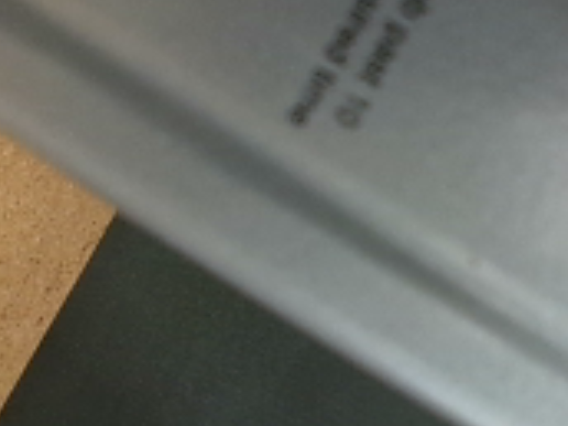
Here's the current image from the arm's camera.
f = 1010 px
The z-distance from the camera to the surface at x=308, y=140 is 6.3 cm.
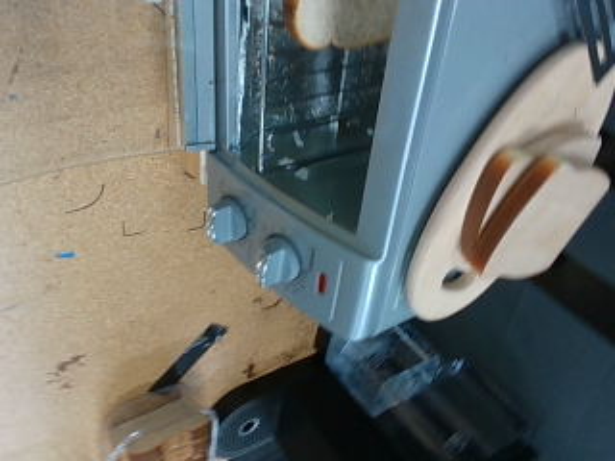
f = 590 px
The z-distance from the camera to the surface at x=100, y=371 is 64.5 cm.
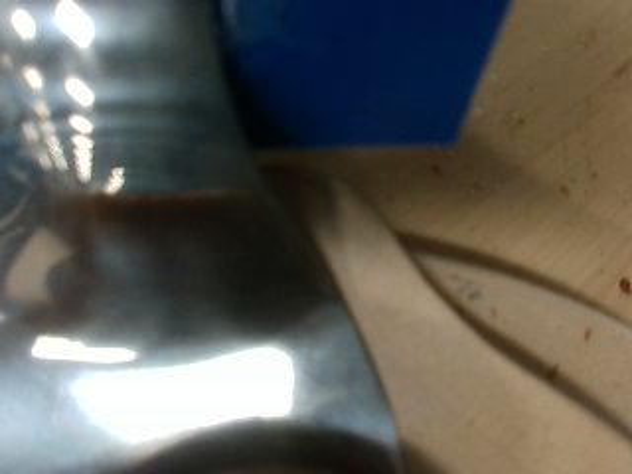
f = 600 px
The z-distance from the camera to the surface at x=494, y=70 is 8.7 cm.
